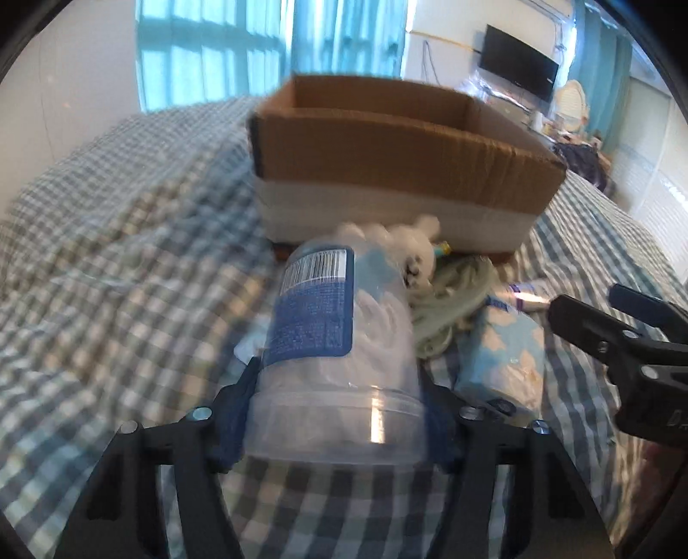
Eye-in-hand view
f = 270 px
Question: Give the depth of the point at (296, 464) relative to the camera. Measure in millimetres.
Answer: 95 millimetres.

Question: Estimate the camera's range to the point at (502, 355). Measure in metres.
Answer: 0.116 metres.

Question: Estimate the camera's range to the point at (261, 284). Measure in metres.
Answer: 0.174 metres.

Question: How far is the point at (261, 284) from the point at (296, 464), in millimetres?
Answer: 116 millimetres.

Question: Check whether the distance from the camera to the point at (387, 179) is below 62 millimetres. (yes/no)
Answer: No.

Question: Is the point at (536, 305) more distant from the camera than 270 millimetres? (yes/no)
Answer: No.

